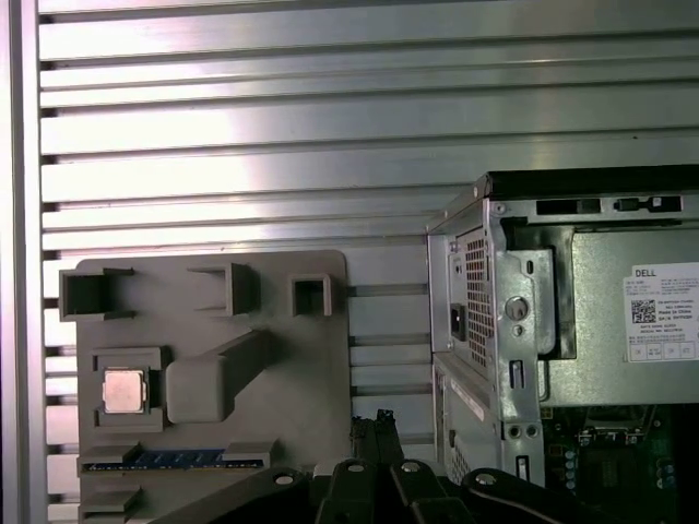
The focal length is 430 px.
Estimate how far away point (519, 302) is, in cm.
17.5
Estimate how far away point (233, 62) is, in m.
0.357
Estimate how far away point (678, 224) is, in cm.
18.4
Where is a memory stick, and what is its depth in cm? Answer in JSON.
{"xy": [176, 460], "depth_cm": 32.5}
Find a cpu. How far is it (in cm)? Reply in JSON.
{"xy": [123, 391], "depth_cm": 33.0}
